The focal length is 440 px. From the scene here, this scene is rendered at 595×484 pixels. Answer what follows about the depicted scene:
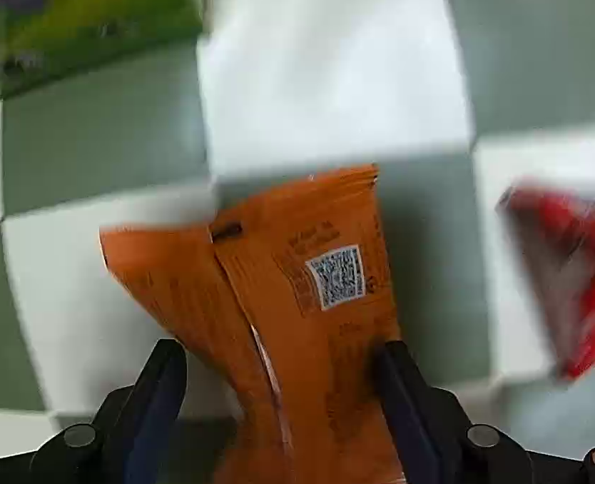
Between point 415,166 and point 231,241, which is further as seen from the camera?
point 415,166

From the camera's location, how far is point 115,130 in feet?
0.42

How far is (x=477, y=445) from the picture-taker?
0.237 feet

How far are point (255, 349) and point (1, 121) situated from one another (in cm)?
12.2

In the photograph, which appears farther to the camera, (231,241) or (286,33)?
(286,33)

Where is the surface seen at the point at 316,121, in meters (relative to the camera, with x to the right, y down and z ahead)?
(0.005, -0.034, 0.122)

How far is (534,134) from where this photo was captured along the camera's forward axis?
0.12m

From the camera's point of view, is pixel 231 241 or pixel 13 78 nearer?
pixel 231 241

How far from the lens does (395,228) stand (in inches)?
4.76

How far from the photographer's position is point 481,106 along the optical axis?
0.12 metres

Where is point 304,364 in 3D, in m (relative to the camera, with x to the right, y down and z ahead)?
(0.002, 0.030, 0.106)

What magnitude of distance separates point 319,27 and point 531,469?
0.12 meters

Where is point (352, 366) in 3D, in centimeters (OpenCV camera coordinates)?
(1.4, 3.2, 11.0)

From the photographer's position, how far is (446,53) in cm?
11.7

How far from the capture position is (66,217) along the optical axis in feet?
0.42

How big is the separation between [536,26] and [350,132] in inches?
2.80

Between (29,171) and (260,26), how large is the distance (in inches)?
3.56

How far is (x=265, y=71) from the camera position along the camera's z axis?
0.403ft

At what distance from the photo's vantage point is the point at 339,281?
104 millimetres

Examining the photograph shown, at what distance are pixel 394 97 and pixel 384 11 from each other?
0.092ft

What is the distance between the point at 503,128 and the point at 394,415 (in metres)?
0.09
